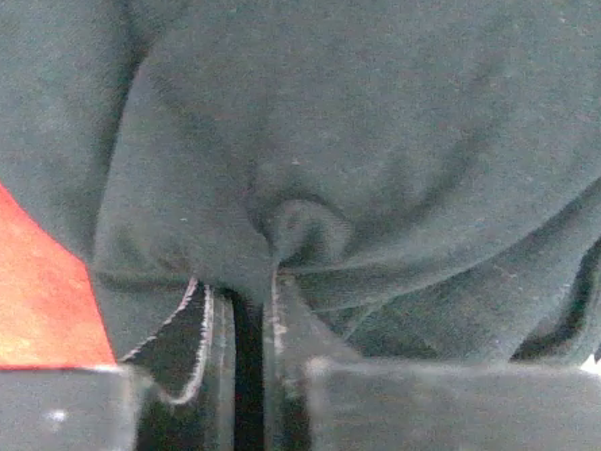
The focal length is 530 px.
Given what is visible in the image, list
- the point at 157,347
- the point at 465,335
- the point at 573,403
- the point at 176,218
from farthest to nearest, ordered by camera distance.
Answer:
the point at 465,335 > the point at 176,218 > the point at 157,347 > the point at 573,403

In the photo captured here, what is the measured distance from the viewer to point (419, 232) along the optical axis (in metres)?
0.139

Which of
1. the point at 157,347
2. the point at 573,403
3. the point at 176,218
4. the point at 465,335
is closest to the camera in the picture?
the point at 573,403

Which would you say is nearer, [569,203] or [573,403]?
[573,403]

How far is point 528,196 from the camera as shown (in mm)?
144

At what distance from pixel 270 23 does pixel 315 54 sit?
14 mm

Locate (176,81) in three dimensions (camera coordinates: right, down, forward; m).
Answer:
(-0.032, -0.037, 0.133)

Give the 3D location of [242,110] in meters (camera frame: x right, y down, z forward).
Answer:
(-0.015, -0.030, 0.135)

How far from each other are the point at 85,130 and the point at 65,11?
0.101 ft

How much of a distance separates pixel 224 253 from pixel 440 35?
3.09 inches

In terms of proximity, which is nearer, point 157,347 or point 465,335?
point 157,347

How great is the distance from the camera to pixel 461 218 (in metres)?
0.141

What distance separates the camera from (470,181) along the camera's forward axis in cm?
14.0

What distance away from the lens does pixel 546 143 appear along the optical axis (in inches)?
5.65

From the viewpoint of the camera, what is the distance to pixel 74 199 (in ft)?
0.473

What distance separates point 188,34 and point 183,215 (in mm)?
47

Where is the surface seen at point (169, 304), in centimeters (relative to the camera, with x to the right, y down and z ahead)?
(-3.5, 2.1, 14.0)

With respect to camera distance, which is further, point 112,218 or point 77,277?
point 77,277

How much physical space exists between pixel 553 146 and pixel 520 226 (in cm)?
2.3

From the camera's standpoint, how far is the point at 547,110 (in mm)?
143

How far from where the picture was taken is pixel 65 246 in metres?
0.151

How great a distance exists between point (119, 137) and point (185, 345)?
0.069 meters

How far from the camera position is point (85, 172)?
0.466 ft
